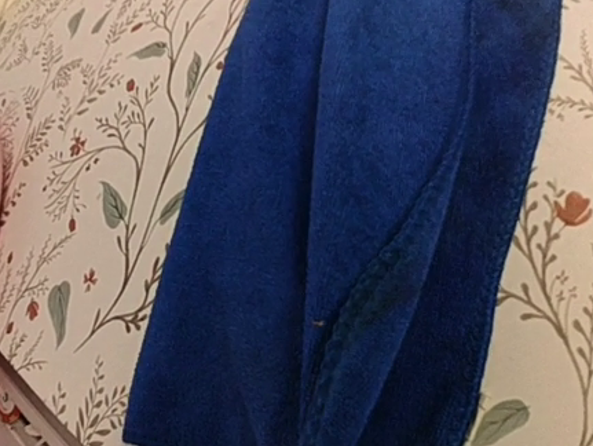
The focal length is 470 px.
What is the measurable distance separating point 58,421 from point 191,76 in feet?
0.648

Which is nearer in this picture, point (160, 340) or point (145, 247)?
point (160, 340)

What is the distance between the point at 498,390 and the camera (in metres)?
0.127

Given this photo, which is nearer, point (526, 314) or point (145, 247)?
point (526, 314)

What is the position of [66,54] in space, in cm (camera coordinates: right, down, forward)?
(-16.7, -12.4, 30.0)

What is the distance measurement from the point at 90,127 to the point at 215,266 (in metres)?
0.141

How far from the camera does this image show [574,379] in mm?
119

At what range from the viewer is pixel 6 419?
27.3 centimetres

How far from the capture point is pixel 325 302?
0.151 m

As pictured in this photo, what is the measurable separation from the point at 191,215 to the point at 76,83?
0.165 m

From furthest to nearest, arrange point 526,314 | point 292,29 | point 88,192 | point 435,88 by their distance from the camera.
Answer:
point 88,192 → point 292,29 → point 435,88 → point 526,314

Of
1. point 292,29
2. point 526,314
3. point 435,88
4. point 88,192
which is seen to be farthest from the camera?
point 88,192

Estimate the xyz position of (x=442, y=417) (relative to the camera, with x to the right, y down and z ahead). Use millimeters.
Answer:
(44, 59, 129)

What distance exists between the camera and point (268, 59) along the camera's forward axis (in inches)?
7.67

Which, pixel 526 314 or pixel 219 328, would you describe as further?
pixel 219 328

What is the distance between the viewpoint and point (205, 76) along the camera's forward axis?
0.737 feet

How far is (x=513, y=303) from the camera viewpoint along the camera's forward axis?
0.440ft

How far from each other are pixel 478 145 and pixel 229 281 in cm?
10.1

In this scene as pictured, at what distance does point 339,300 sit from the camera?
5.89 inches

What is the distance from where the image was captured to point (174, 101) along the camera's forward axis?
22.8cm

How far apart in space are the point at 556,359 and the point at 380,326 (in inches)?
2.23

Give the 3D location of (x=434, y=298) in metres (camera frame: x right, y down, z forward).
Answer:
(0.043, 0.023, 0.141)

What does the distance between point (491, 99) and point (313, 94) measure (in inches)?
2.71
